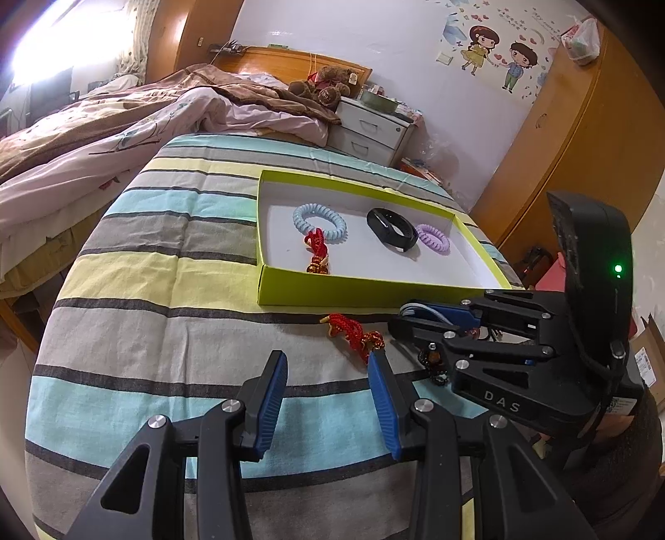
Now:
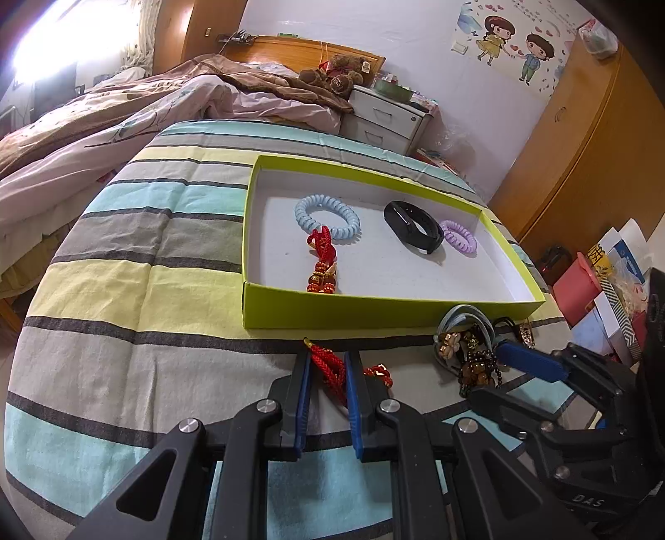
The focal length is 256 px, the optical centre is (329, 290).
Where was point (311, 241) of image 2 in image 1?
[307, 240]
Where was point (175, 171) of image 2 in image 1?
[187, 181]
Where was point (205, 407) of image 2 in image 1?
[229, 363]
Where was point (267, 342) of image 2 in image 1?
[276, 315]
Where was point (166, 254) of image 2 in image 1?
[190, 249]
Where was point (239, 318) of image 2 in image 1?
[254, 297]
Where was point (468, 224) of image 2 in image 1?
[443, 227]
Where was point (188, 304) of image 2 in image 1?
[212, 287]
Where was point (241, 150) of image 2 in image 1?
[242, 164]
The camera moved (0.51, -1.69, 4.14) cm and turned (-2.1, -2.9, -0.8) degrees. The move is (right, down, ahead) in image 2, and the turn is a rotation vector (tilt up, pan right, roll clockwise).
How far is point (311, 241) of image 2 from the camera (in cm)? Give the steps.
Same point in image 1: (307, 240)
Lens distortion: small
With the camera's turn undone = (307, 240) rotated by (2.1, 2.9, 0.8) degrees = (321, 230)
Disparity in y = 230 − 241 = -11 px
Pixels from centre = 230 − 290 = -60 px
Depth = (focal length × move down − pixels from centre × move ahead) / disparity = (256 × (-1.69) − (-60) × 4.14) / (-11) = (-432.64 − (-248.4)) / (-11) = -184.24 / (-11) = 16.7 cm
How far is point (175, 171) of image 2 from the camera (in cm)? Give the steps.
Same point in image 1: (187, 181)
Lens distortion: too large to triangulate
Depth ≈ 19.8 cm
